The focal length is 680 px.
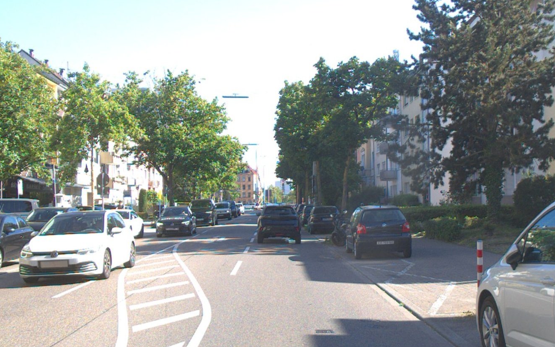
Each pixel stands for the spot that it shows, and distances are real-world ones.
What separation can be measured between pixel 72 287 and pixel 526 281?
31.9 ft

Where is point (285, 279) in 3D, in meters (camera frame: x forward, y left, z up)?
(13.90, -0.16, -2.09)

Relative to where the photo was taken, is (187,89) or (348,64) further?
(187,89)

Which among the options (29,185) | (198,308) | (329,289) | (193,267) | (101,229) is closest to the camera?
(198,308)

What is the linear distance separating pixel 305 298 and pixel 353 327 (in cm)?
267

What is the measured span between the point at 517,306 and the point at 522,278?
0.79 feet

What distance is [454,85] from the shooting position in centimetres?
2553

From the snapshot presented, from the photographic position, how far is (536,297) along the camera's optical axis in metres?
5.53

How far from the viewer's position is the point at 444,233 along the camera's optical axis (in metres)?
25.1

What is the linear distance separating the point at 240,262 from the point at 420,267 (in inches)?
185

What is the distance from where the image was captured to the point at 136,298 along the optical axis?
434 inches

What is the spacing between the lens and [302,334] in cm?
804

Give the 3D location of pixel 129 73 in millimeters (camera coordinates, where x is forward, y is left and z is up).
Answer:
(55284, 11874, 7689)

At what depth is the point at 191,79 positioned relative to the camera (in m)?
54.9

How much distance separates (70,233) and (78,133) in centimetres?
1429

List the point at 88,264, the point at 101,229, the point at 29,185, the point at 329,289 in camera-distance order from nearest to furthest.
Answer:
the point at 329,289 → the point at 88,264 → the point at 101,229 → the point at 29,185

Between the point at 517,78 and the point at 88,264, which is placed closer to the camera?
the point at 88,264

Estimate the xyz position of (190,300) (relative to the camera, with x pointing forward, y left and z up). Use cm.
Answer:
(1088, 140, -195)

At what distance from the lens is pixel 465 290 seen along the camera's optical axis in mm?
11801

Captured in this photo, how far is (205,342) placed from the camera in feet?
24.7

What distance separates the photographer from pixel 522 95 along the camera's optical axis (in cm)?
2546

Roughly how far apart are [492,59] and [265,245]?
10.3 metres

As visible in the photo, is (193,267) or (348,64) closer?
(193,267)
